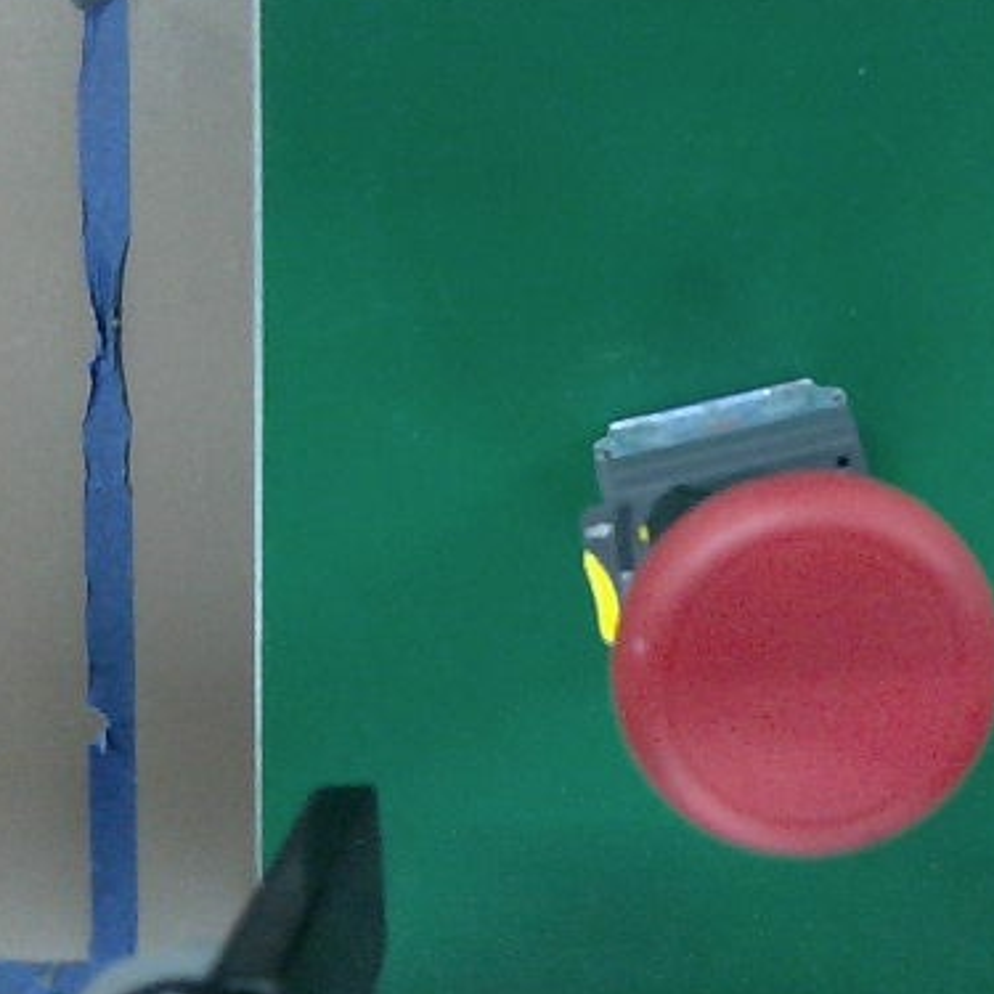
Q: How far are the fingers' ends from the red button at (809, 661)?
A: Right now, the red button at (809, 661) is 1.2 inches from the gripper tips.
